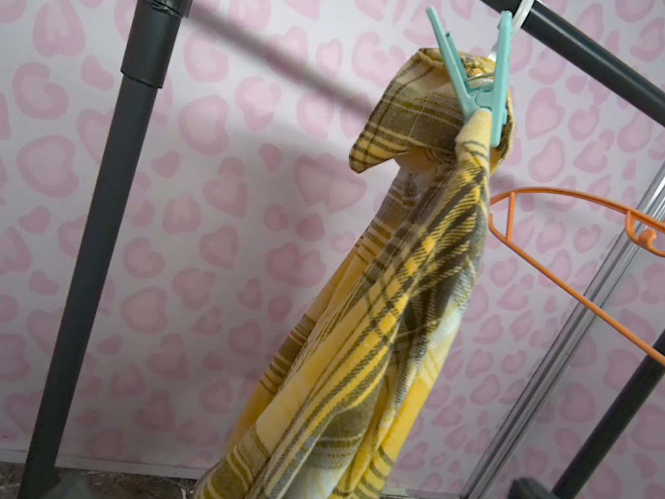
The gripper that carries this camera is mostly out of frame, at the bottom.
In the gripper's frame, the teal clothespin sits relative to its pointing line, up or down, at 5 cm up.
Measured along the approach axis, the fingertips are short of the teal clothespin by 16 cm.
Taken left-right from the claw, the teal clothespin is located 9 cm right.
